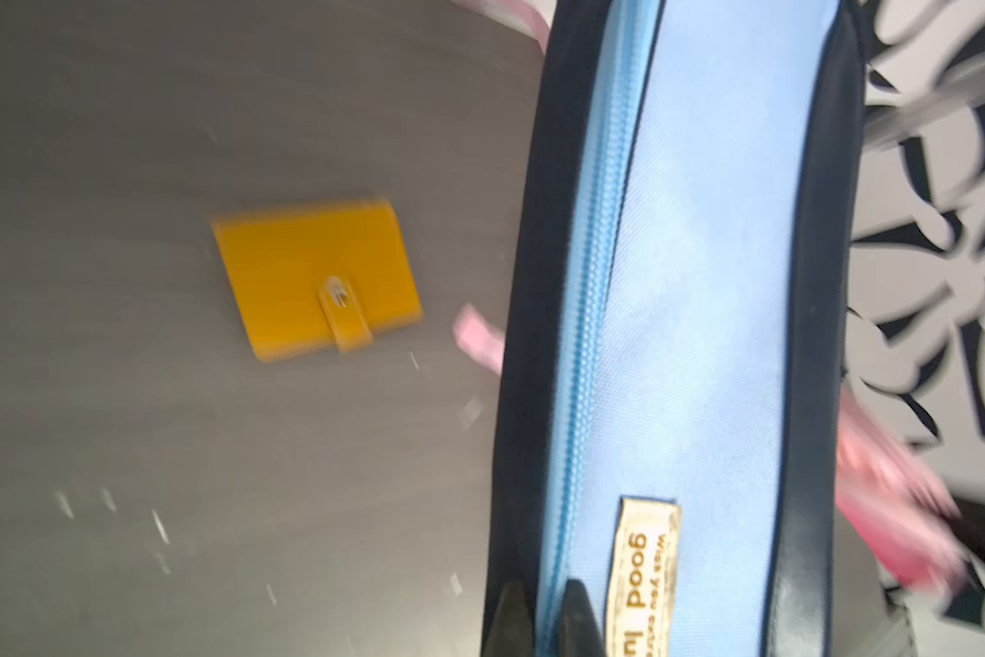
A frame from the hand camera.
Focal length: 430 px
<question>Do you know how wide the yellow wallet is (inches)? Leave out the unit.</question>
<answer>4.3</answer>
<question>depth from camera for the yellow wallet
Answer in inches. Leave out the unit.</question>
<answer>11.1</answer>
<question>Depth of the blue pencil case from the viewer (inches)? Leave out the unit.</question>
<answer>5.3</answer>
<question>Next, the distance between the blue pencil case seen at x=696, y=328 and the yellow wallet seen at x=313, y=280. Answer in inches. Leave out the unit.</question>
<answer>9.7</answer>
